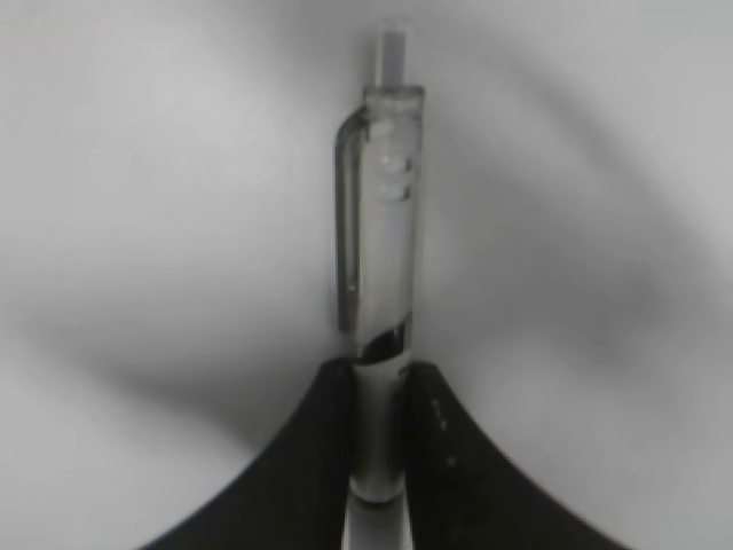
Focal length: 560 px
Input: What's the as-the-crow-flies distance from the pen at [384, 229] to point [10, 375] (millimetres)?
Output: 78 millimeters.
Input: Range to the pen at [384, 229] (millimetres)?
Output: 97 millimeters.
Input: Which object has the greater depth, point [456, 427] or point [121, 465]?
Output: Point [121, 465].
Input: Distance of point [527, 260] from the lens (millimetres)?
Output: 107 millimeters.
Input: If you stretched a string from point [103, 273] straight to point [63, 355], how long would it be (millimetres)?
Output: 19 millimeters.
